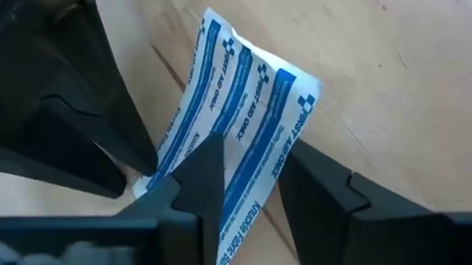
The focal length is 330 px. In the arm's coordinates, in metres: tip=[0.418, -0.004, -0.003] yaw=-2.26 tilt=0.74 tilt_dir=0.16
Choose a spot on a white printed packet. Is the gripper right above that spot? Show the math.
White printed packet: at (251, 94)
Where the gripper would land: (258, 150)
Offset right in the picture ~ 0.002 m
Offset up in the picture ~ 0.018 m
Picture right, in the arm's axes = (cos(yaw), sin(yaw)) = (cos(-2.26), sin(-2.26)) = (-0.636, -0.772)
Picture up, in the arm's axes = (-sin(yaw), cos(yaw)) = (0.772, -0.636)
Move = offset right * picture right + offset up * picture up = 0.002 * (-0.636, -0.772) + 0.018 * (0.772, -0.636) = (0.013, -0.013) m
Goal = tip + move = (0.418, -0.004) + (0.013, -0.013) = (0.431, -0.017) m
Length of the move = sqrt(0.013**2 + (-0.013)**2) = 0.018 m
Lined up (within 0.02 m)? 0.018 < 0.02, so yes
